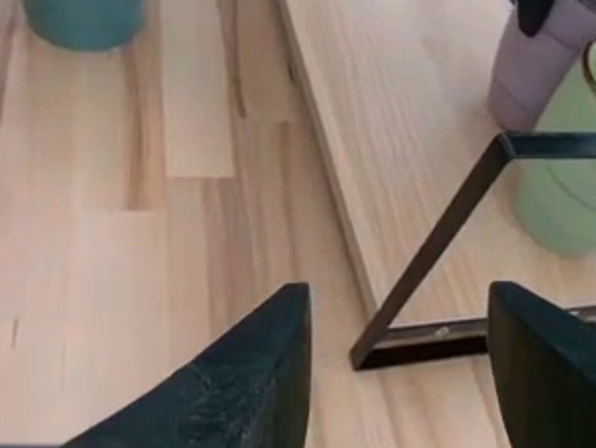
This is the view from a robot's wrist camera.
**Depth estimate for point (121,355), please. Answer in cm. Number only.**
33.0

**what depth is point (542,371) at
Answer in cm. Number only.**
8.2

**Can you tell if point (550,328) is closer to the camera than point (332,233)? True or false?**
true

